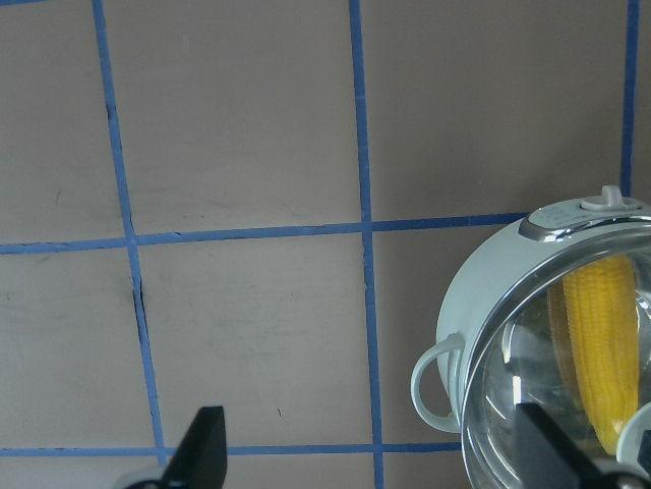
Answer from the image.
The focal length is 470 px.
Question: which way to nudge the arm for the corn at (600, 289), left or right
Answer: right

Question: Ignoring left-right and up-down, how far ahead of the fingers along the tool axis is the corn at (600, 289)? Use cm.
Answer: about 20.3 cm

